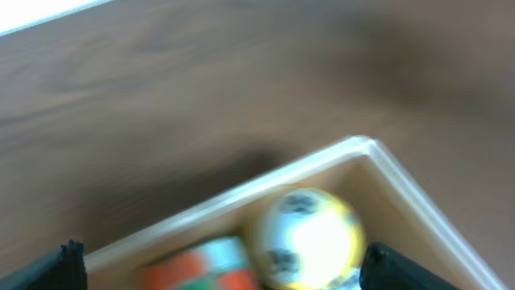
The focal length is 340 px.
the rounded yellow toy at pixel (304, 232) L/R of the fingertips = right
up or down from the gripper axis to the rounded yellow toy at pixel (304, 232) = down
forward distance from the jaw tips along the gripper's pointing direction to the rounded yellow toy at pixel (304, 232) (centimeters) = 7
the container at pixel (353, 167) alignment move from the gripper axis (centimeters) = right: 9, down: 4
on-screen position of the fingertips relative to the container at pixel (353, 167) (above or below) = below
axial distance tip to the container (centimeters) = 12
